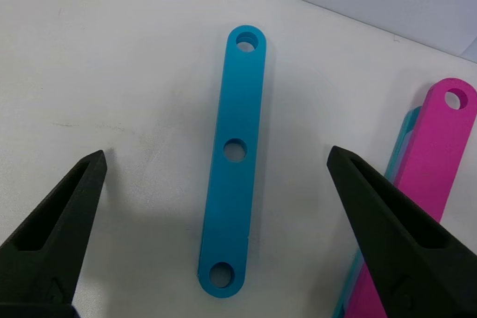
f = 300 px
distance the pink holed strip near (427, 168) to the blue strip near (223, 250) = 88 mm.
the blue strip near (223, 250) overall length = 118 mm.
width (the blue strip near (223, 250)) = 18 mm.
